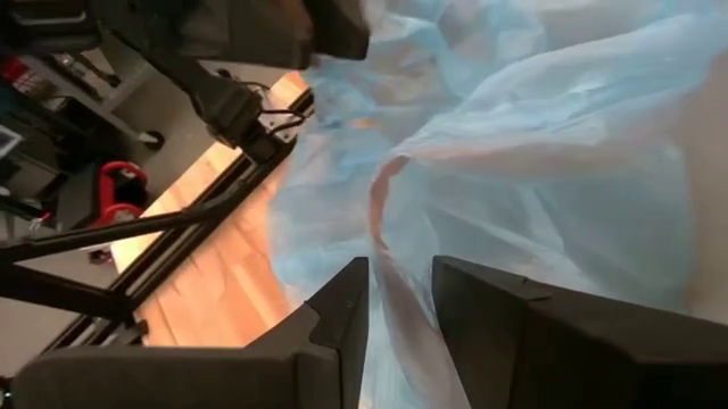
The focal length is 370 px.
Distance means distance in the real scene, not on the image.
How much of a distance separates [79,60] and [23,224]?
3.574 feet

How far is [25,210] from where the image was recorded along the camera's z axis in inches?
80.46

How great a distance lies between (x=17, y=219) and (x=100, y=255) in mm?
853

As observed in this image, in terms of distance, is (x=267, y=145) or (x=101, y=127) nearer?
(x=267, y=145)

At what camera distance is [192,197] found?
2.300ft

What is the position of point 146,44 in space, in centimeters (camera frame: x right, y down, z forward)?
(-9.3, -6.9, 15.5)

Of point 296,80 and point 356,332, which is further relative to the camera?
point 296,80

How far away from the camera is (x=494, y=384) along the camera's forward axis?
0.062 m

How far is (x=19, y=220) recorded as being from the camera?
2207 millimetres

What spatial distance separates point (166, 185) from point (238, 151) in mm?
1628

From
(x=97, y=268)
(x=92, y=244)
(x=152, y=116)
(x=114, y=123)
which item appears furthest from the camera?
(x=152, y=116)

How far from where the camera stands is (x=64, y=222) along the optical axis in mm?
1753

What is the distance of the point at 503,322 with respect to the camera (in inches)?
2.59

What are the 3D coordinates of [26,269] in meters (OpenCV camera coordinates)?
(-0.459, 0.085, 0.493)

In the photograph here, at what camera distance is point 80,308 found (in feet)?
1.839

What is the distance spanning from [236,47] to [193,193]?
63.0 centimetres

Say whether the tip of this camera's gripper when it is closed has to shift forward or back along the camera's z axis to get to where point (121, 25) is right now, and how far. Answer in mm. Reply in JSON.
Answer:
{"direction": "forward", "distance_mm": 45}

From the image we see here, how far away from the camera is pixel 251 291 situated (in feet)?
1.811

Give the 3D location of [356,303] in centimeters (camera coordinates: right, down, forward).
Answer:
(-0.2, 2.1, 7.9)

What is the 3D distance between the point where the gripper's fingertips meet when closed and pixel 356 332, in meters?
0.032

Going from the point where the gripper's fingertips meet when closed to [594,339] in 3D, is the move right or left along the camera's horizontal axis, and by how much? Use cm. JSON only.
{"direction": "right", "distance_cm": 1.9}

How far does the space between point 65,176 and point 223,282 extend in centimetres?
213.1

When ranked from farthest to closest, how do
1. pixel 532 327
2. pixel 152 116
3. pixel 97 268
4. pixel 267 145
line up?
pixel 152 116
pixel 97 268
pixel 267 145
pixel 532 327

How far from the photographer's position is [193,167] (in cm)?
74.6

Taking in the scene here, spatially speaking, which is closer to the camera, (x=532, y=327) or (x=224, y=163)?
(x=532, y=327)

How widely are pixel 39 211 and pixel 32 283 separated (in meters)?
2.132

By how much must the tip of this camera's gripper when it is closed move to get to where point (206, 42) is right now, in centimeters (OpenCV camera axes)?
(-7.5, -8.6, 4.0)
